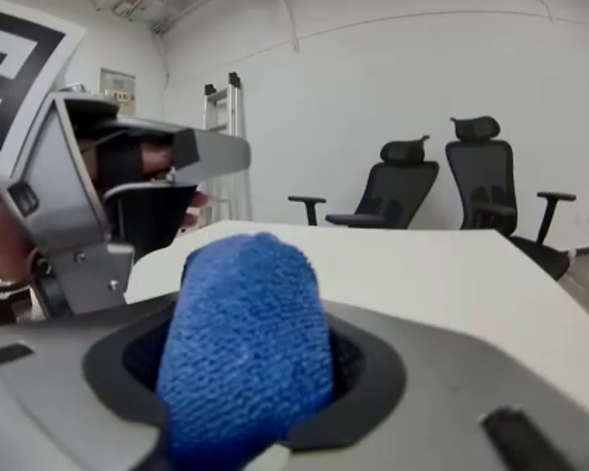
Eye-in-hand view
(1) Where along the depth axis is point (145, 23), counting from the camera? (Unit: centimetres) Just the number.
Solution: 134.0
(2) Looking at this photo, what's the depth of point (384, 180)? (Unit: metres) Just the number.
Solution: 1.275
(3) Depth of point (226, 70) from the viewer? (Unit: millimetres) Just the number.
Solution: 1685
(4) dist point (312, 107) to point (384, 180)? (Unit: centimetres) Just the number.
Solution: 92.9
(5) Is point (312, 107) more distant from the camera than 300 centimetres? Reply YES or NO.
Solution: NO.
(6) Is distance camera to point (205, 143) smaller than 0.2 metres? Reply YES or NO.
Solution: YES.
